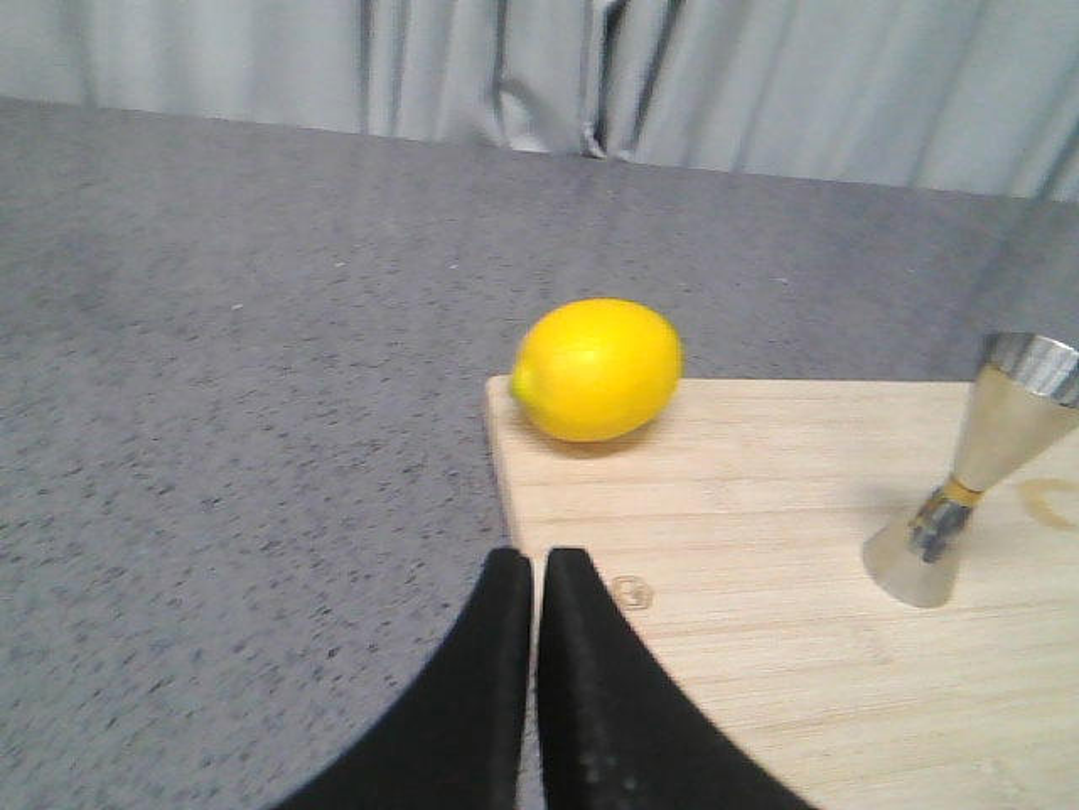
Give me the signed offset of the jigger from the camera along each of the axes x right, y down, z forward, in centimeters.

(16.8, 0.7, 29.2)

Roughly where is the pale brown stain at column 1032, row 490 relative to the camera, in centimeters? Use x right, y down, z forward for the axes and give x, y, z.

(25.9, 6.3, 44.2)

Determine the vector, in centimeters, from the camera's origin to the lemon, with components along x right, y down, z forward.

(2.5, 0.0, 36.2)

